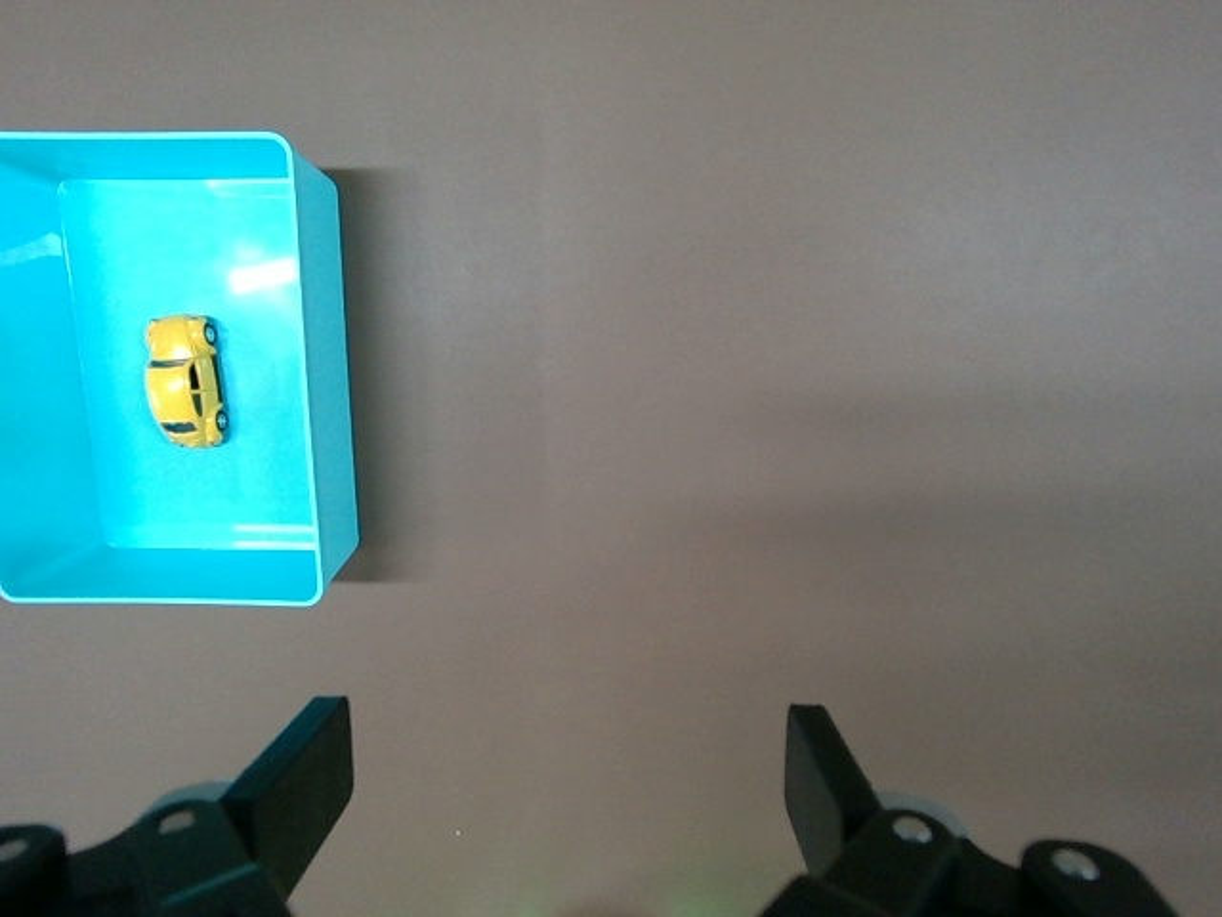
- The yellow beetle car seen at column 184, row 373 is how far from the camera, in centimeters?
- Roughly 56.6 centimeters from the viewpoint.
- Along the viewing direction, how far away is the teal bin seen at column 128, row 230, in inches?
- Depth: 22.9 inches.
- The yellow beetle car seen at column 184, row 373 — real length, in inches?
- I'd say 4.0 inches.
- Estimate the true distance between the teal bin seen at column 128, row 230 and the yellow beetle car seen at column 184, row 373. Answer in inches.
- Roughly 5.1 inches.
